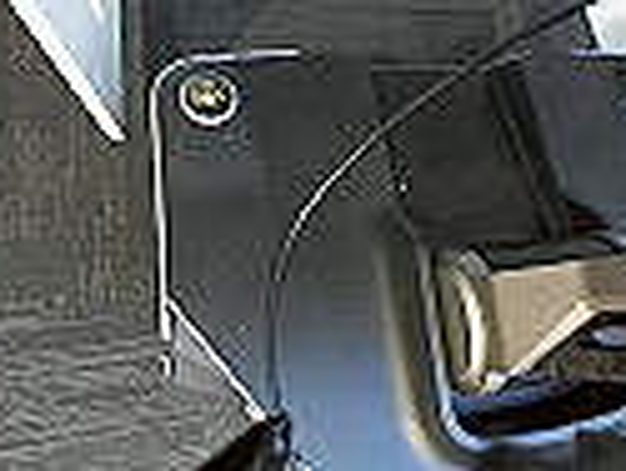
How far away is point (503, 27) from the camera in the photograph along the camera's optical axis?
0.853 metres

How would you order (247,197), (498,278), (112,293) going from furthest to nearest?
(112,293) → (247,197) → (498,278)

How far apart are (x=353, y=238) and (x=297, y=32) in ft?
1.646

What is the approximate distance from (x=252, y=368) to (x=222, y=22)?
60.9cm

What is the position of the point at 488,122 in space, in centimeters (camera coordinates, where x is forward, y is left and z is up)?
(54.1, -21.6, 13.9)

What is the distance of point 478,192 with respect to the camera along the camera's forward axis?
1.632ft

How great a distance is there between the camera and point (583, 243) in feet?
1.247

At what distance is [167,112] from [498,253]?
1.078ft

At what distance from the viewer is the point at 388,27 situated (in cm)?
81.4

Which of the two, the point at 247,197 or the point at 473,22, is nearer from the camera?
the point at 247,197

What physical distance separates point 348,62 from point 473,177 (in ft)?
0.623

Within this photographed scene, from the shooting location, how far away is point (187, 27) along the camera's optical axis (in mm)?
751

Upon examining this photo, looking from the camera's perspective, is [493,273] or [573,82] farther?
[573,82]

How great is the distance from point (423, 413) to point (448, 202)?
225 mm

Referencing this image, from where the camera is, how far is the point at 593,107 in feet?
1.724

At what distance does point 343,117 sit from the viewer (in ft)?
1.544

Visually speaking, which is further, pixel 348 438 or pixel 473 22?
pixel 473 22

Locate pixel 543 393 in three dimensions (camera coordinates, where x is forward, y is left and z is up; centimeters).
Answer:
(45.0, -24.2, -16.6)

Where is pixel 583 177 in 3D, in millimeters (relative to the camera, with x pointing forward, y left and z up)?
(492, -309, 66)

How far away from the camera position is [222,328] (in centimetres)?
39.0

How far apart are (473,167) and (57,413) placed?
0.633 meters

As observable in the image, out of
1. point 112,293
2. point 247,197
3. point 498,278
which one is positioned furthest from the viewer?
point 112,293

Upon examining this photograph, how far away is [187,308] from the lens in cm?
39.1
